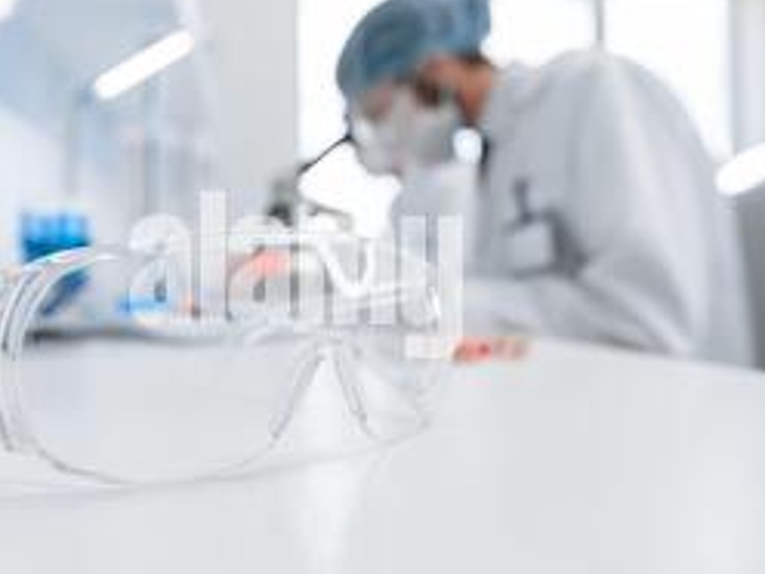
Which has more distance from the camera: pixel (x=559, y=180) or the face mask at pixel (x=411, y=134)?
the face mask at pixel (x=411, y=134)
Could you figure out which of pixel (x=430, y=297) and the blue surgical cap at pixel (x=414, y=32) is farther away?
the blue surgical cap at pixel (x=414, y=32)
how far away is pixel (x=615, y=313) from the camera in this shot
1.18 metres
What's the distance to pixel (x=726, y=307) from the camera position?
1.25 metres
